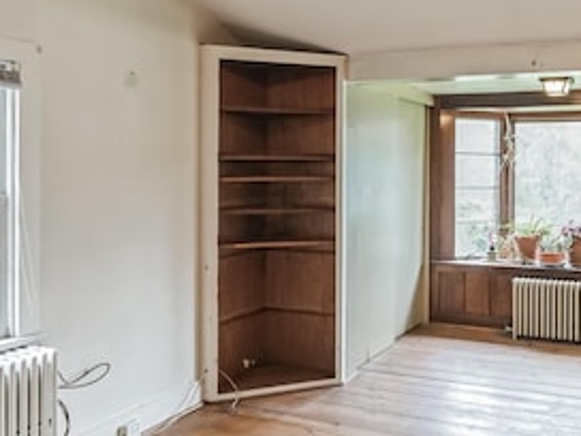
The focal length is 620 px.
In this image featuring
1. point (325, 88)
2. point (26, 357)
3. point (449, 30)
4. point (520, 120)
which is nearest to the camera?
point (26, 357)

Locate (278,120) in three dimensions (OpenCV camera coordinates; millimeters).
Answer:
(-52, -703, 4528)

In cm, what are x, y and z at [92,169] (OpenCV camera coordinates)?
(-92, -25, 331)

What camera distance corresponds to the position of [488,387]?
406 cm

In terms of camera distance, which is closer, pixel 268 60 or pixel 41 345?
pixel 41 345

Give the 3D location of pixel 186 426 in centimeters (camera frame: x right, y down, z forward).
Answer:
(-53, 115, 377)

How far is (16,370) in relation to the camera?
285 cm

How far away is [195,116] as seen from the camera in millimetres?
3882

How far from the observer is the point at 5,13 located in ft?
9.53

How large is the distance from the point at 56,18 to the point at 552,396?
3486mm

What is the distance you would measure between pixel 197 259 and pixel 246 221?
1.98 ft

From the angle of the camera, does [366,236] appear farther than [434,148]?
No

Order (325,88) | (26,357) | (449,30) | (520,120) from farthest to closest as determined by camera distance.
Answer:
(520,120), (325,88), (449,30), (26,357)

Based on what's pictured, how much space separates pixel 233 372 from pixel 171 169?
4.93 ft

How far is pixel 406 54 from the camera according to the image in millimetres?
3821

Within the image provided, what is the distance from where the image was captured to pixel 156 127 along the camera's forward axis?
3631 millimetres

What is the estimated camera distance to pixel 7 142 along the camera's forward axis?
2.98 metres

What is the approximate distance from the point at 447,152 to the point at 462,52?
2.12 metres

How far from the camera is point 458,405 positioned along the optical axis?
3807 millimetres

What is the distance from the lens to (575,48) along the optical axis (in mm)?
3210

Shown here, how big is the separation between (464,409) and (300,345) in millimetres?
1298

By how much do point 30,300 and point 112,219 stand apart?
543mm

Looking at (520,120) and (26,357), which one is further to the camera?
(520,120)
